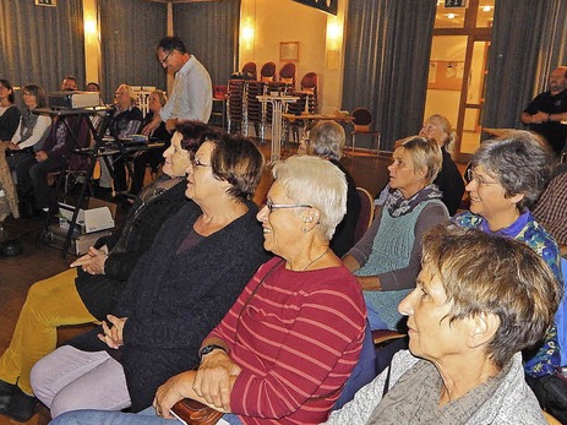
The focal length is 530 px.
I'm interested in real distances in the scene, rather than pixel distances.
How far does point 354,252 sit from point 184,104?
2.80 meters

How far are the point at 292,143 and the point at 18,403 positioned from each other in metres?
9.48

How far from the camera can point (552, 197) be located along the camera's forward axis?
117 inches

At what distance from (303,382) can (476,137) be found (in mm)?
10518

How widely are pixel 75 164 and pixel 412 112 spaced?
6758mm

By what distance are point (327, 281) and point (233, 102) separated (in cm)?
1050

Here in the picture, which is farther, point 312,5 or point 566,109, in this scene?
point 312,5

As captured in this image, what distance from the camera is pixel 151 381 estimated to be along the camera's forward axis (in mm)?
1805

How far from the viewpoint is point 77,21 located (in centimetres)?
1258

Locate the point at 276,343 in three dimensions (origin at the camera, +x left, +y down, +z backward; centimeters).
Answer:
(2, 36, -150)

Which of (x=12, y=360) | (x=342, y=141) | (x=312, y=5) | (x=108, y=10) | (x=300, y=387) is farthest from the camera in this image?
(x=108, y=10)

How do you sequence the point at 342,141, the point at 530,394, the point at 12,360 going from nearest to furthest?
1. the point at 530,394
2. the point at 12,360
3. the point at 342,141

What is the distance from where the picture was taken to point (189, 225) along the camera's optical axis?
82.2 inches

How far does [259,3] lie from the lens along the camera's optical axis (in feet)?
40.6

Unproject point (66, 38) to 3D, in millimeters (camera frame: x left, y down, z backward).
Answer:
(5047, -4055, -12463)

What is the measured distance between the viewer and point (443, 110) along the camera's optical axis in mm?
11334

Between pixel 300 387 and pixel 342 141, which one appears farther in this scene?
pixel 342 141

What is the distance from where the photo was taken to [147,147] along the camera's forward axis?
4627 millimetres

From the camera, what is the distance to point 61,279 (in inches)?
98.3

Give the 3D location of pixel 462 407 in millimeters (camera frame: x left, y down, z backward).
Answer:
(-358, 389, -1073)

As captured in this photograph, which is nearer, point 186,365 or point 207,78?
point 186,365

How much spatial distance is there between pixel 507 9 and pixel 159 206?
8433 millimetres

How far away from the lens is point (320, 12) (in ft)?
37.3
